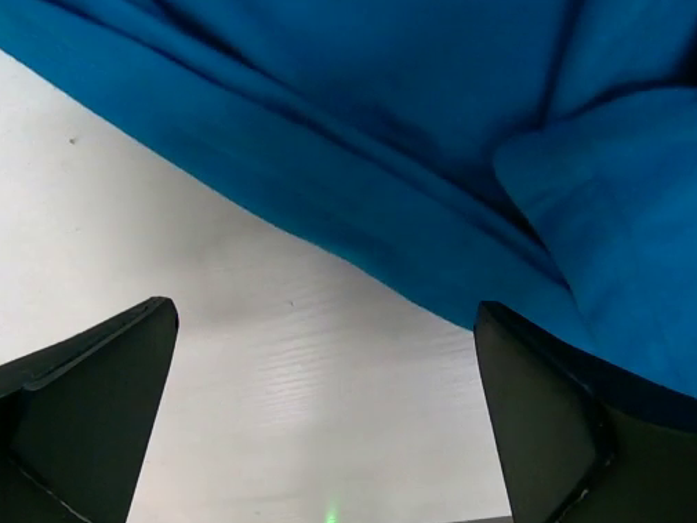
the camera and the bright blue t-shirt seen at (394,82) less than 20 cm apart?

Yes

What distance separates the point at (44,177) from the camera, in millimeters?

Around 158 mm.

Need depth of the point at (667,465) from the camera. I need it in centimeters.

Depth: 6.2 cm.

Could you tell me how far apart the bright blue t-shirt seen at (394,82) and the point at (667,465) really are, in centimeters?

It comes to 9.9 cm.

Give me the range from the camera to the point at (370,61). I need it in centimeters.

Around 12.7 cm.

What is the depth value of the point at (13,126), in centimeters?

Maybe 14.6 cm.

